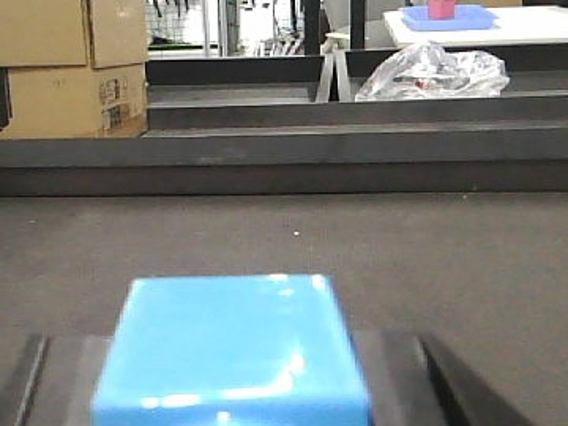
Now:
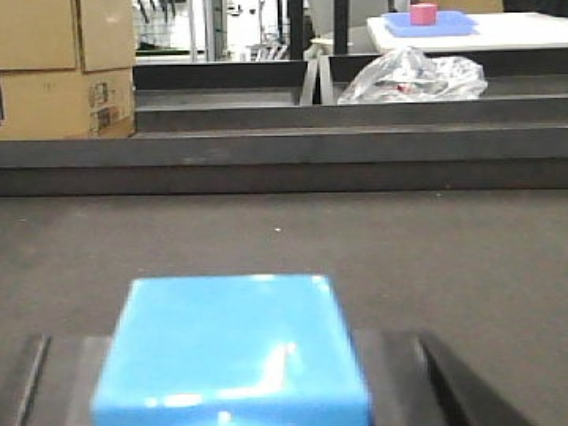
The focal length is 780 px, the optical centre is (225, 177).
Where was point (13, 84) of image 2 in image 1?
[22, 81]
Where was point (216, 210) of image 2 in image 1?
[231, 212]
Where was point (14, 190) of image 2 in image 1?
[23, 189]
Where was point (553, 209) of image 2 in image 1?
out of view
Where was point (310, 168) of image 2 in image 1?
[328, 168]
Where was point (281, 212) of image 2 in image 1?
[299, 214]
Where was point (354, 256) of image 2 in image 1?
[376, 261]
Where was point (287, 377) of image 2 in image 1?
moved
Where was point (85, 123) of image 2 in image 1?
[96, 121]
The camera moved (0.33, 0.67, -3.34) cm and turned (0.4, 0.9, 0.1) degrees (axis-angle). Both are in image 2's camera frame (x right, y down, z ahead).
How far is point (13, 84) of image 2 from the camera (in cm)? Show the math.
In image 1: (22, 81)
Lens distortion: small
With the camera's turn undone = (22, 81) rotated by (-0.4, -0.9, -0.1) degrees = (9, 86)
Disparity in x = 9 - 13 = -4 px, too small to triangulate
Estimated depth ~ 97.6 cm
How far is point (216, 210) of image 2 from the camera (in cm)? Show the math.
In image 1: (231, 212)
Lens distortion: small
With the camera's turn undone = (231, 212) rotated by (-0.4, -0.9, -0.1) degrees = (219, 217)
Disparity in y = 217 - 210 = 7 px, too small to triangulate
Estimated depth ~ 92.1 cm
